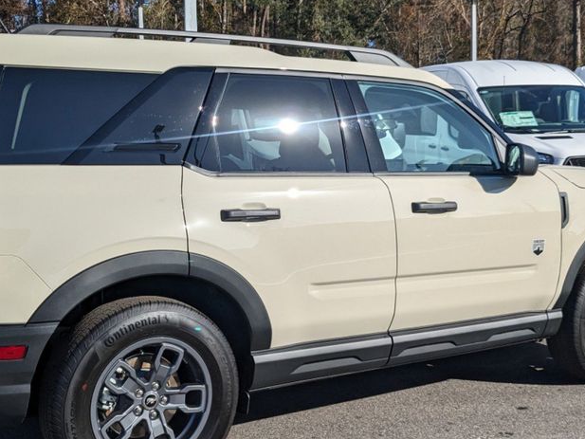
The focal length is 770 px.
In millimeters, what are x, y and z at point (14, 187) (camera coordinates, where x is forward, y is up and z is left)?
(2952, 127, 1094)

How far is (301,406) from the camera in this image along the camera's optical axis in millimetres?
4432

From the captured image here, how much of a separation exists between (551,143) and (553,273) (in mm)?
5450

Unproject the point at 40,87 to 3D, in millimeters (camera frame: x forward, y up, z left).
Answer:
(3159, 555, 1061)

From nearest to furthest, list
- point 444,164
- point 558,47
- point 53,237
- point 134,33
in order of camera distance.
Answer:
point 53,237, point 134,33, point 444,164, point 558,47

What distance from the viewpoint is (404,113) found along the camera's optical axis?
14.1ft

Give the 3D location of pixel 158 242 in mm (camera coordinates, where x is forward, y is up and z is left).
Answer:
(3203, -96, 563)

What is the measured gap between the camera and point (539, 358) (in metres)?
5.40

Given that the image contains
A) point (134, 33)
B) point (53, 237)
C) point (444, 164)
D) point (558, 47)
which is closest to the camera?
point (53, 237)

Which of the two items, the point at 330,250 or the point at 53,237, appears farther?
the point at 330,250

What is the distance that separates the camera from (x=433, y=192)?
4.01 m

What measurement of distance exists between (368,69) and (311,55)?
0.41m

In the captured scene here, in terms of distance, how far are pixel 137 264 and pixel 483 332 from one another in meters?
2.02

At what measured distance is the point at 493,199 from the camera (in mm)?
4210

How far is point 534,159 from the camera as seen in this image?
4271 mm

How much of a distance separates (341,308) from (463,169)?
112 centimetres

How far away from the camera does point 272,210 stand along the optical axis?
348cm

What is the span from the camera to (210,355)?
11.0ft

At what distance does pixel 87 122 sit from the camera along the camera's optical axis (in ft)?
10.6

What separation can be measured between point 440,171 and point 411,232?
1.56ft

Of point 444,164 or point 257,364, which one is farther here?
point 444,164

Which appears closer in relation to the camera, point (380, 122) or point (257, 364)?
point (257, 364)

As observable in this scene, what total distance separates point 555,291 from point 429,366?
1065 mm
